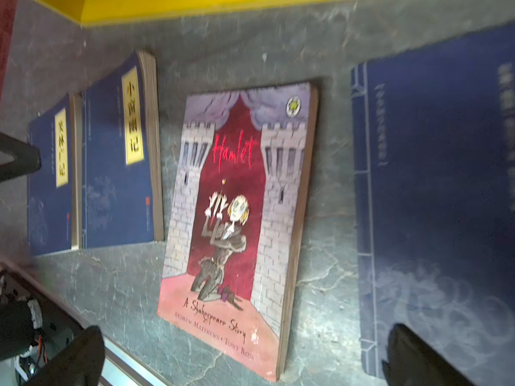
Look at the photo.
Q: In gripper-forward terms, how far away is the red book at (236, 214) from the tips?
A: Still 14.0 cm.
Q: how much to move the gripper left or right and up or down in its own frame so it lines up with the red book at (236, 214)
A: It's 0.1 cm to the left and 4.5 cm down.
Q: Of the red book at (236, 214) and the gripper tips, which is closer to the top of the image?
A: The red book at (236, 214) is nearer the top of the image than the gripper tips.
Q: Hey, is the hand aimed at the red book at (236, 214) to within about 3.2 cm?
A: no
